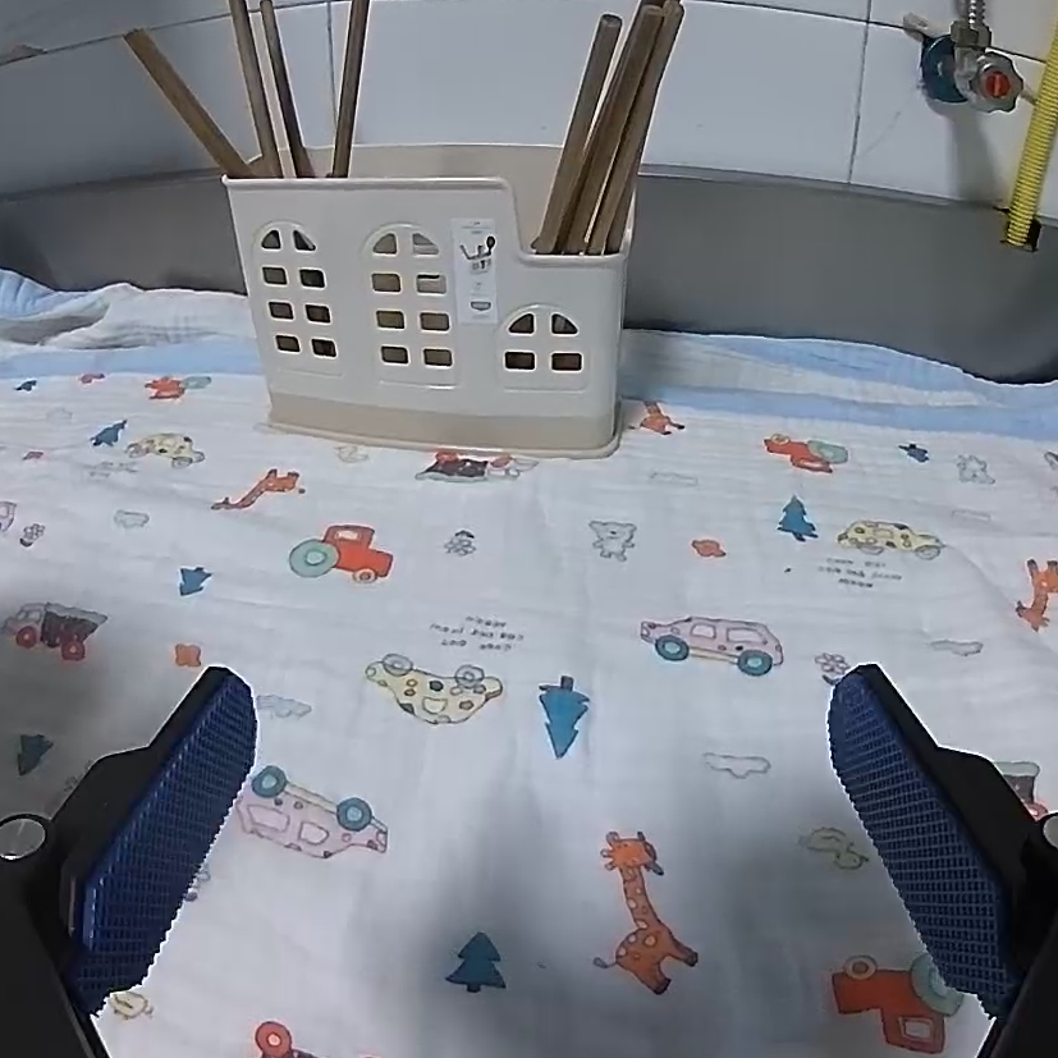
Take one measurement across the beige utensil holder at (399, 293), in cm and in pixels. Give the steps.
Real size ≈ 15.5 cm
Edge pixels: (427, 147), (427, 447)
Apparent size = 447 - 147 = 300 px
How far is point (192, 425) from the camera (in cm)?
42.1
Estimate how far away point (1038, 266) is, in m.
0.440
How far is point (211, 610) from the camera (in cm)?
30.7
